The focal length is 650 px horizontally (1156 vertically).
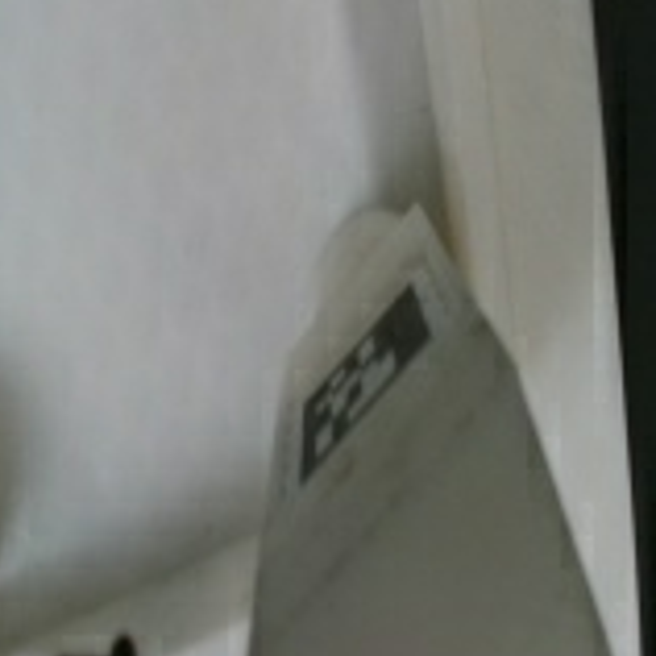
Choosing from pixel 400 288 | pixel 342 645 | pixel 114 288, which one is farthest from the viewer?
pixel 114 288

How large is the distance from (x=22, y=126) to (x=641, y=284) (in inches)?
5.65

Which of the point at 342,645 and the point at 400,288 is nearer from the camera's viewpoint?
the point at 342,645

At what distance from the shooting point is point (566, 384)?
0.429ft

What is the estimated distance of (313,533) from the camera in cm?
7.3

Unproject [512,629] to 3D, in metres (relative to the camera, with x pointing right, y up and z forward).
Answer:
(0.019, -0.017, 0.065)

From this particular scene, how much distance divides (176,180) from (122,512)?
0.153 ft

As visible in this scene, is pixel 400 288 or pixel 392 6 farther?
pixel 392 6

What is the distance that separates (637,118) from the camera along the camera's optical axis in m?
0.151

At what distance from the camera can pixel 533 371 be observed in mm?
130

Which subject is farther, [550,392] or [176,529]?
[176,529]

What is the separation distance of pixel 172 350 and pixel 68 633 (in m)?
0.046

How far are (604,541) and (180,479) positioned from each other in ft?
0.316

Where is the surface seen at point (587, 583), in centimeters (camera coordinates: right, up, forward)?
(2.7, -1.5, 6.5)

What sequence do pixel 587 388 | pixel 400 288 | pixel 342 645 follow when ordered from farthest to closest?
pixel 587 388 → pixel 400 288 → pixel 342 645

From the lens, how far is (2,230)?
0.149 m

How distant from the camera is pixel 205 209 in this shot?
0.492ft

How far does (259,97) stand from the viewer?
147mm

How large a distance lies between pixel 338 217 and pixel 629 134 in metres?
0.069

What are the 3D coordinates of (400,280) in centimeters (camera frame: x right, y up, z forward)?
(1.2, 0.4, 10.7)

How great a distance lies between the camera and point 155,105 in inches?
5.78

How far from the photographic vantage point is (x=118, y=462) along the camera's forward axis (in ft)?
0.514

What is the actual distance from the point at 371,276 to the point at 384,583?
62mm
